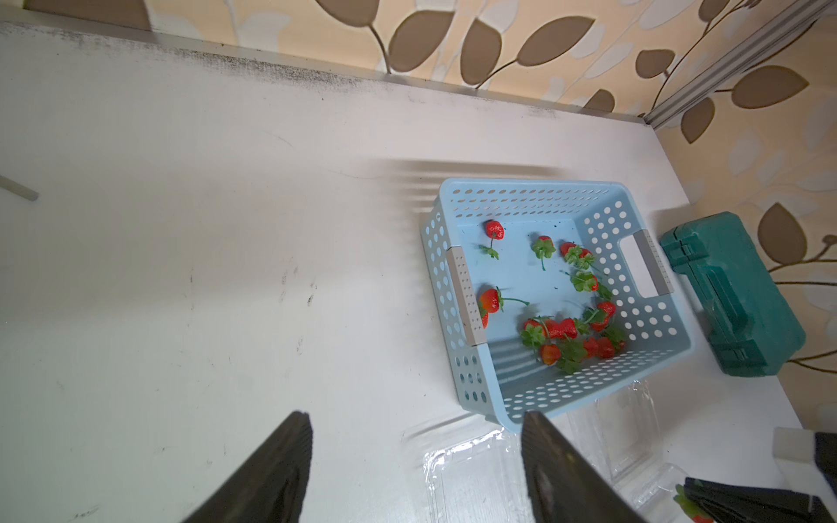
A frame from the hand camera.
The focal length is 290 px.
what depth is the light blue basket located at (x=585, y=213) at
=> 43.5 centimetres
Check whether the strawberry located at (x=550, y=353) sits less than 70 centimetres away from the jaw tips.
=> yes
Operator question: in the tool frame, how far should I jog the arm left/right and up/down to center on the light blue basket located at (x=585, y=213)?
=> right by 25.0 centimetres and down by 5.2 centimetres
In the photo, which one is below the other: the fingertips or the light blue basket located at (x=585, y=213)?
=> the fingertips
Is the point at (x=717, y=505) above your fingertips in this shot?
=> no
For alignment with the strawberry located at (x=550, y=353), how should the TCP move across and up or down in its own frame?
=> right by 15.7 centimetres and down by 16.0 centimetres
